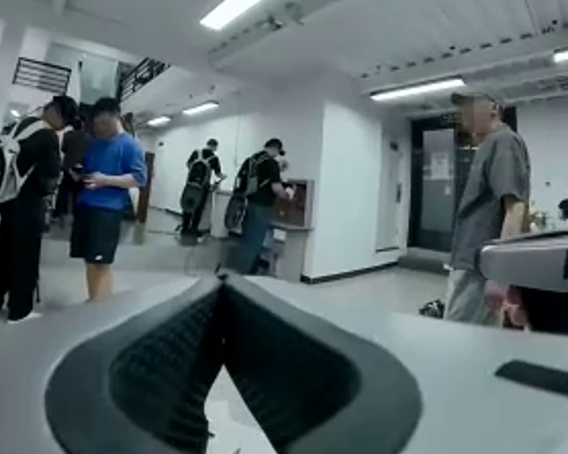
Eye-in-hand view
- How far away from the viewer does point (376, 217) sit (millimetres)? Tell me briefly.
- Point (376, 217) is at a depth of 4814 mm.
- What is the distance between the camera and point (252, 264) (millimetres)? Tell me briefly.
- The z-distance from the camera to point (252, 264) is 3654 mm.
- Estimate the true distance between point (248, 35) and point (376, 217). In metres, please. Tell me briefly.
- The straight-line distance between point (248, 35) and point (376, 217) is 3.249 m.
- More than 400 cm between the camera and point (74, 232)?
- no
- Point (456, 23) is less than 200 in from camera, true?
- yes
